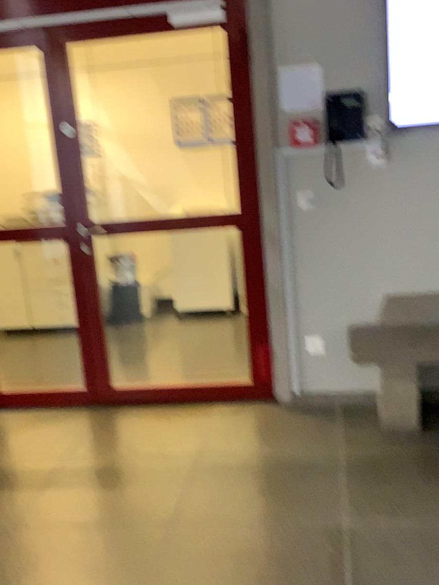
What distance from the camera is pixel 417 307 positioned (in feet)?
13.2

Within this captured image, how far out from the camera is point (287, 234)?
13.6ft

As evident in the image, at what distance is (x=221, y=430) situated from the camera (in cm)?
414

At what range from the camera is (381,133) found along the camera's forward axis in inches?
155

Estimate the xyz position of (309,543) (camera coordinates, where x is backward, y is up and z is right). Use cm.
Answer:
(-292, -95, 34)

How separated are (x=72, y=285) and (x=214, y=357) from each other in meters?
0.94

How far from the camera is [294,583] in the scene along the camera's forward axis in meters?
2.67

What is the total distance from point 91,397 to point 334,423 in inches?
56.3

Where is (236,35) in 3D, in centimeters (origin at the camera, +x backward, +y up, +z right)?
(-404, 133, 9)

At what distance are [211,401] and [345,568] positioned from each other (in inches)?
74.1

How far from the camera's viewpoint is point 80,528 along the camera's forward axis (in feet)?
10.4

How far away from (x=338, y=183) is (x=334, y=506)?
171cm

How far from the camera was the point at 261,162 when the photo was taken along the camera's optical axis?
4.14 m

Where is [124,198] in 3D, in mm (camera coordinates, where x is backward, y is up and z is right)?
(-4450, 539, -548)

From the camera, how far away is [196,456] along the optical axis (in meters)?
3.80

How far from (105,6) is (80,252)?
1332 millimetres

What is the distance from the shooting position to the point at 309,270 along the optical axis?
417 centimetres
